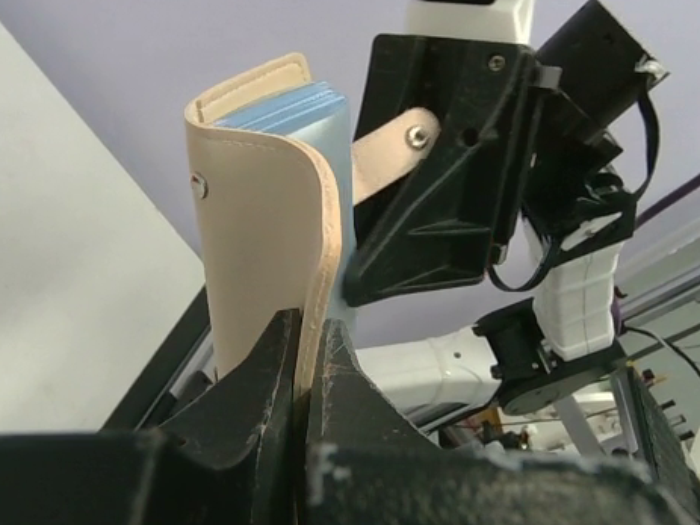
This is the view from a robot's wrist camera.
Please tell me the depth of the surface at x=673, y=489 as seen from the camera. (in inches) Roughly 25.4 in from the viewpoint.
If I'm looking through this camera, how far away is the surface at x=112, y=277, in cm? Maybe 62.8 cm.
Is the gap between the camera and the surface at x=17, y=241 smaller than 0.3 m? no
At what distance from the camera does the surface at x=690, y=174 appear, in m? The depth is 0.781 m.
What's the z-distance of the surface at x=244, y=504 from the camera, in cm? The surface at x=244, y=504 sits about 5.2 cm away.
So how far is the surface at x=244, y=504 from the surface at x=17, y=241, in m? Straight line: 0.575 m.
